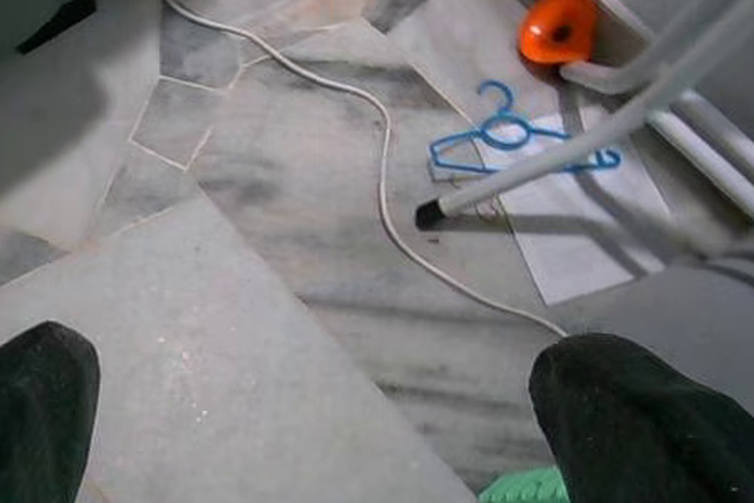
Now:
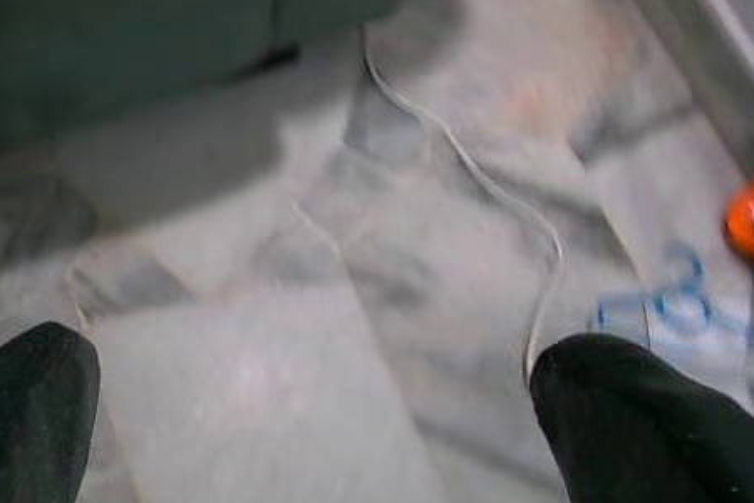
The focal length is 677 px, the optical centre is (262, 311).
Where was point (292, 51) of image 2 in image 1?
[89, 1]
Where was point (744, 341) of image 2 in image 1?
[565, 145]
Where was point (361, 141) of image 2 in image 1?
[177, 67]
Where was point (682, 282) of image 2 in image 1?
[498, 109]
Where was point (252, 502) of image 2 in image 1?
[172, 417]
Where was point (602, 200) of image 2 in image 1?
[411, 60]
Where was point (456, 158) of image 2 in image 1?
[270, 59]
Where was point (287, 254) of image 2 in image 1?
[138, 187]
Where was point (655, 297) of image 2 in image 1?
[479, 128]
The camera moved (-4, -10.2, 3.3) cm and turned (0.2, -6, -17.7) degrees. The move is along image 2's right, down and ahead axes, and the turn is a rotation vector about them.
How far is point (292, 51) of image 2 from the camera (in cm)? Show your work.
Same point in image 1: (89, 1)
Lens distortion: small
Without the rotation = (89, 1) rotated by (-0.2, 6, 17.7) degrees = (262, -19)
Disparity in y = -19 - 51 = -70 px
Pixels from centre = -19 - 311 = -330 px
Depth = (focal length * move down - pixels from centre * move ahead) / disparity = (677 * (-10.2) - (-330) * 3.3) / (-70) = (-6905.4 - (-1089)) / (-70) = -5816.4 / (-70) = 83.1 cm
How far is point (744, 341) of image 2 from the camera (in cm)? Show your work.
Same point in image 1: (565, 145)
Lens distortion: small
Without the rotation = (565, 145) rotated by (-0.2, 6, 17.7) degrees = (692, 255)
Disparity in y = 255 - 341 = -86 px
Pixels from centre = 255 - 311 = -56 px
Depth = (focal length * move down - pixels from centre * move ahead) / disparity = (677 * (-10.2) - (-56) * 3.3) / (-86) = (-6905.4 - (-184.8)) / (-86) = -6720.6 / (-86) = 78.1 cm
